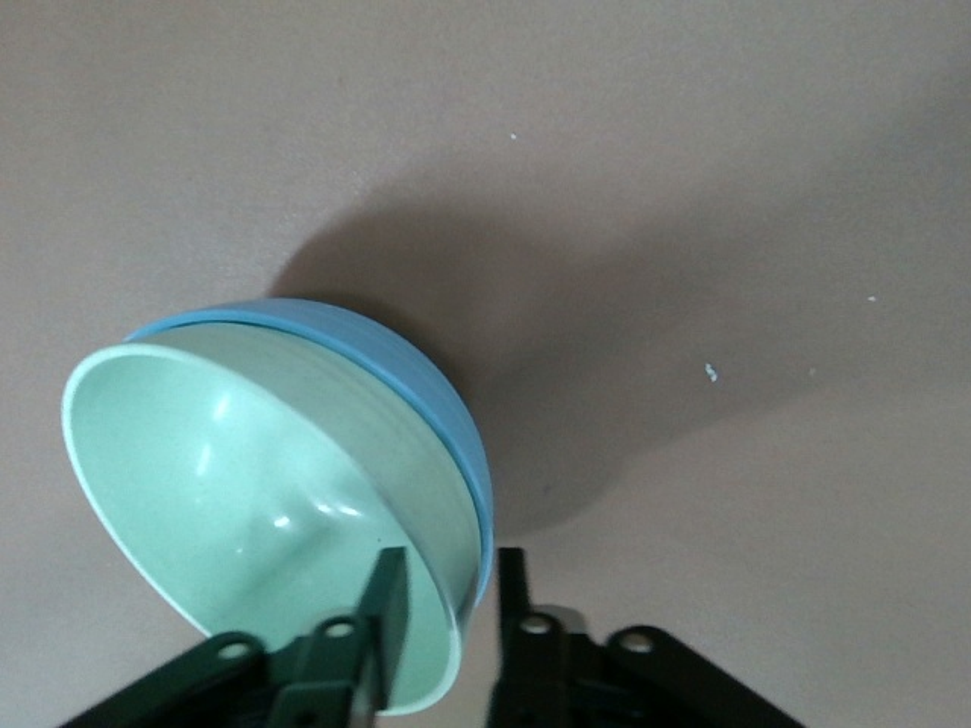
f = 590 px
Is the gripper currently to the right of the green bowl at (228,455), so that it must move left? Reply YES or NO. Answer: YES
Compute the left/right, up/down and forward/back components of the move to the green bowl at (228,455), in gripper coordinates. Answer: 0.084 m left, 0.021 m up, 0.052 m forward
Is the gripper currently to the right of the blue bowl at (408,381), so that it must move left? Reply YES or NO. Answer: YES
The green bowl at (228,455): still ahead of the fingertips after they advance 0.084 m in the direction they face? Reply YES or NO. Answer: NO
